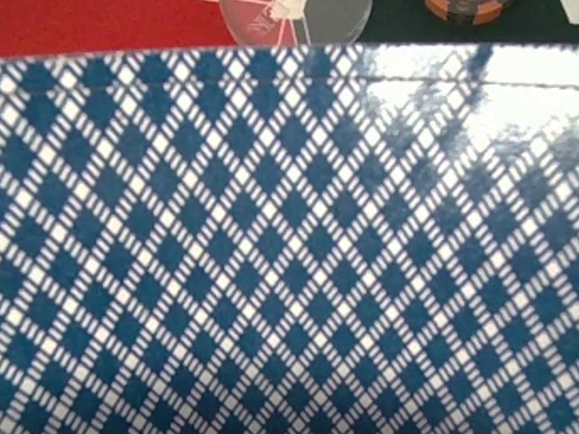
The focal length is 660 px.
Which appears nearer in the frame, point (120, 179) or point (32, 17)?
point (120, 179)

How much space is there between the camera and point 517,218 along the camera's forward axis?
0.162 ft

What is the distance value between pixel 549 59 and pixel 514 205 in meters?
0.011

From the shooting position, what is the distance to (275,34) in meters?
0.256

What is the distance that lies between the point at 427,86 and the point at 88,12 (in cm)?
25.4

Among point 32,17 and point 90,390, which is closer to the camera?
point 90,390

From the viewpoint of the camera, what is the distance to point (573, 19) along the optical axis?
0.248 meters

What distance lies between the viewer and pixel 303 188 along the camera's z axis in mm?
53

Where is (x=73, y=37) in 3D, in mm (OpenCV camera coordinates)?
(-88, -73, 273)

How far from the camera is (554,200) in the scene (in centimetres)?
4.8

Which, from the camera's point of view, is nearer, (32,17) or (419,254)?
(419,254)

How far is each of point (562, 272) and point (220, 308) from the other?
0.027 meters

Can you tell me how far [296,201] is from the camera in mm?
53

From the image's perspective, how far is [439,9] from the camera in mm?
247

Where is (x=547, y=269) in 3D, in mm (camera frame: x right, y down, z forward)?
(19, 4, 49)

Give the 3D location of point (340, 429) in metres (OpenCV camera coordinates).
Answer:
(0.004, 0.019, 0.057)

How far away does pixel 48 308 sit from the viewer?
5.3 cm

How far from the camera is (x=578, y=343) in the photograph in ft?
0.164
